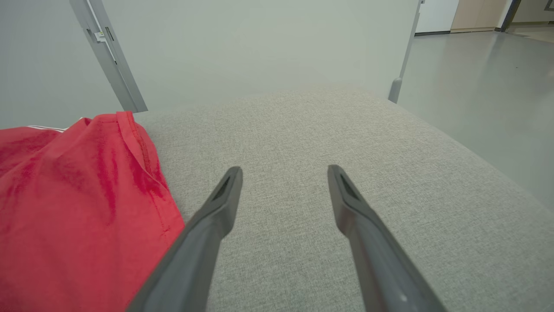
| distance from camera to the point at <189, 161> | 27 cm. |
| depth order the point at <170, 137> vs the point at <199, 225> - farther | The point at <170, 137>. |
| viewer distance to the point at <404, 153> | 27 cm. |
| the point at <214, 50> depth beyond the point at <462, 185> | 42 cm. |
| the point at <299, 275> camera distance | 17 cm. |
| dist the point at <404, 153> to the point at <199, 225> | 28 cm. |
